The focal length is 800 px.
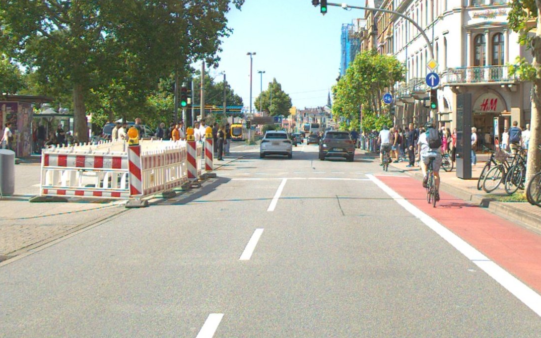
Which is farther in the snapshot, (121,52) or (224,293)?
(121,52)

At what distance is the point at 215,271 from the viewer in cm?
900

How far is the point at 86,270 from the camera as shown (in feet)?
30.7

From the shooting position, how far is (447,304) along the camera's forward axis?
23.0 ft

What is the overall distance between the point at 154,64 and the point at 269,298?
41.2 meters

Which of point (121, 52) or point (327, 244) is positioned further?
point (121, 52)

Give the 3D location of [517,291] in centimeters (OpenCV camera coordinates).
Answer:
(236, 112, 757)

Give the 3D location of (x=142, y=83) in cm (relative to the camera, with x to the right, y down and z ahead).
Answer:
(-766, -492, 4859)

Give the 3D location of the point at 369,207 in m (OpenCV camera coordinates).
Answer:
(1.99, 0.74, 16.11)

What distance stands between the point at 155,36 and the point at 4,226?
32396 mm

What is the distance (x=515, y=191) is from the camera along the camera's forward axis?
62.0ft

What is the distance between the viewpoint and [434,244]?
10.9 m

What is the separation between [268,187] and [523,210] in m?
8.63

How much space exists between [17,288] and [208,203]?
9.26 meters

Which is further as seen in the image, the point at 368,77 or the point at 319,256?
the point at 368,77

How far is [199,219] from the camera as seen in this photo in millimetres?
14219

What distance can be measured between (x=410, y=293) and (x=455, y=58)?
4678cm

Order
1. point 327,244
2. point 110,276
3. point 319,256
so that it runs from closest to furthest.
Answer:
point 110,276 < point 319,256 < point 327,244

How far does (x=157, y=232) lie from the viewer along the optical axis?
12.6 m

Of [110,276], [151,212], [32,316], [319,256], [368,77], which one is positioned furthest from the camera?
[368,77]

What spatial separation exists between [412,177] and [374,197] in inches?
334

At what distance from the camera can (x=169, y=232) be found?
494 inches

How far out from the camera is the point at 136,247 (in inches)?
430
